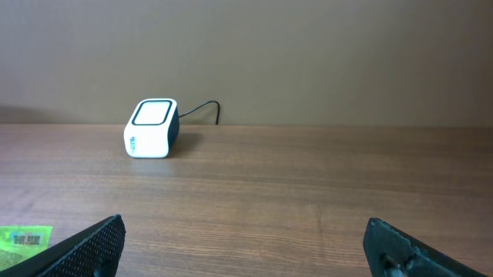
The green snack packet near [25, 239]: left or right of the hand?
That's left.
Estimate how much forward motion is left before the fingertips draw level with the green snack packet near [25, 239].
It's 14 centimeters.
